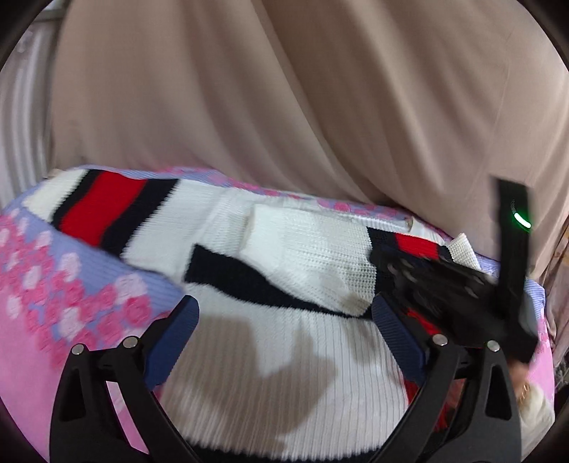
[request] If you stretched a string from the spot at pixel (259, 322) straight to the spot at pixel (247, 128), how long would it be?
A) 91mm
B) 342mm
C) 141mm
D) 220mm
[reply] B) 342mm
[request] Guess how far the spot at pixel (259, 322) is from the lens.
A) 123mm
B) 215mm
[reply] B) 215mm
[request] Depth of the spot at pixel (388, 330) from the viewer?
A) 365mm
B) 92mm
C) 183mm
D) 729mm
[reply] B) 92mm
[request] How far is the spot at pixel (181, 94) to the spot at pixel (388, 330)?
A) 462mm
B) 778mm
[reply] A) 462mm
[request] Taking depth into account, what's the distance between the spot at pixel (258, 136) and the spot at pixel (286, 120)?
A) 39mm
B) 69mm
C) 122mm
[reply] B) 69mm
